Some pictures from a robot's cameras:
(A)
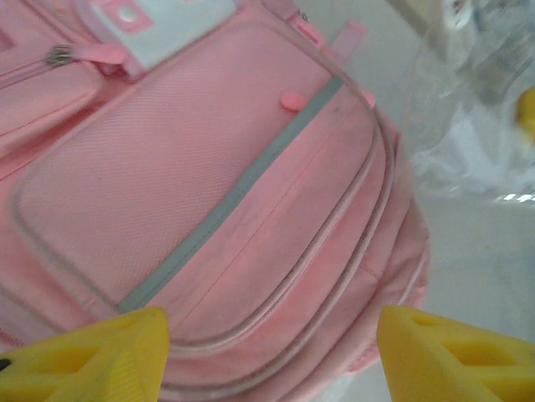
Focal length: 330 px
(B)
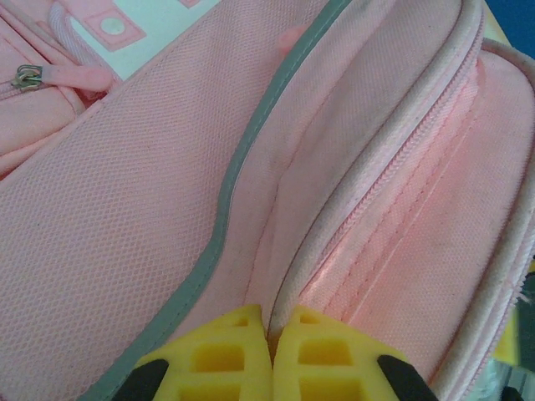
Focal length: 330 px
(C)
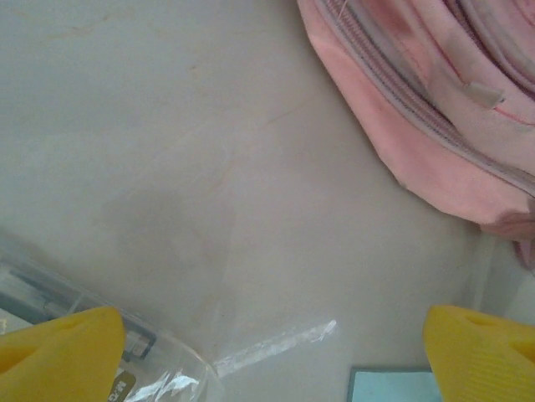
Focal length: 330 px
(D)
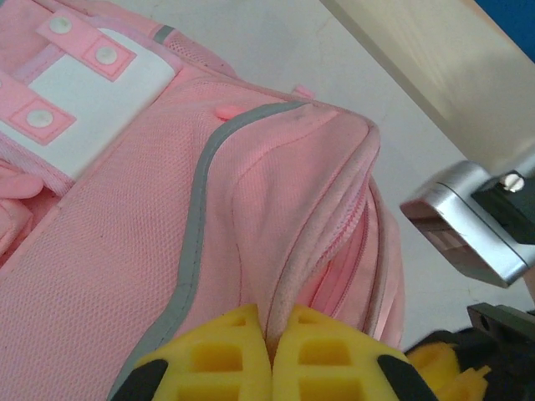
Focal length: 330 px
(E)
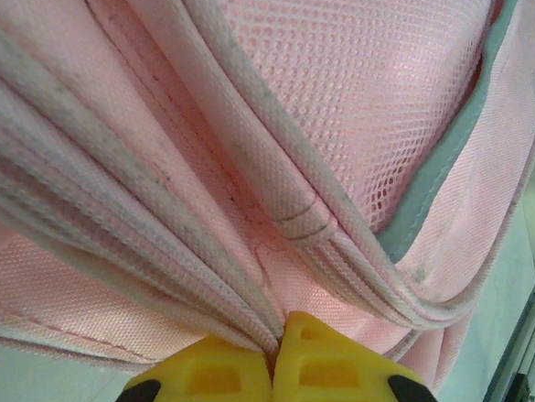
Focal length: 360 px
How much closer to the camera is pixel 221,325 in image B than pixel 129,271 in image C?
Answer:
6.6 centimetres
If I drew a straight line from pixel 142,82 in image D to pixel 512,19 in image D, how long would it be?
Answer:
48.0 centimetres
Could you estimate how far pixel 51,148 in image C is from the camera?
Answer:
13.6 centimetres
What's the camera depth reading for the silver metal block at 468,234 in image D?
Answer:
11.2 centimetres
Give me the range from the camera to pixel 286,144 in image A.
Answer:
21.1 centimetres
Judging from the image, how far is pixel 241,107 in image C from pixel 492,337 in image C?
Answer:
13.6 centimetres
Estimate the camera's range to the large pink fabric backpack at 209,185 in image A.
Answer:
20.2 centimetres
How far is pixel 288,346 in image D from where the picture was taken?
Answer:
6.8 centimetres
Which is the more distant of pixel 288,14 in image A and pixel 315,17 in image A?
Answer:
Pixel 315,17 in image A
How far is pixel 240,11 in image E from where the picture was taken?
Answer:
6.6 centimetres
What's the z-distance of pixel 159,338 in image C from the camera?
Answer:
14.6 centimetres
